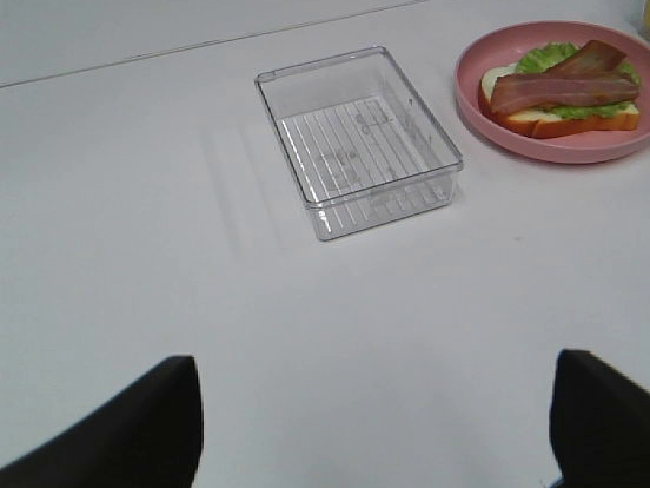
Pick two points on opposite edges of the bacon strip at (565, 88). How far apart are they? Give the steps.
Real size ≈ 13.1 cm
Endpoints: (493, 95), (632, 82)
Size in pixels = √((632 - 493)² + (95 - 82)²) = 140 px
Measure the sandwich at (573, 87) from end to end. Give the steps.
Real size ≈ 14.9 cm
Endpoints: (478, 97), (640, 81)
Size in pixels = √((640 - 478)² + (97 - 81)²) = 163 px
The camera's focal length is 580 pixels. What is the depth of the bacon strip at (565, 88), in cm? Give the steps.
Depth = focal length × real size / size in pixels = 580 × 13.1 / 140 = 54.3 cm
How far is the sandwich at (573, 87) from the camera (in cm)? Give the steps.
Depth = focal length × real size / size in pixels = 580 × 14.9 / 163 = 53.0 cm
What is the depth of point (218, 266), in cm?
46.2
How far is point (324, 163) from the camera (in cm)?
53.9
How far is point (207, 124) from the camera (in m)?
0.582
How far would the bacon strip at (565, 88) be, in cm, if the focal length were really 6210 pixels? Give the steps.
Depth = focal length × real size / size in pixels = 6210 × 13.1 / 140 = 581.1 cm
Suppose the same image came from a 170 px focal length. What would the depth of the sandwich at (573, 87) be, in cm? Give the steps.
Depth = focal length × real size / size in pixels = 170 × 14.9 / 163 = 15.5 cm
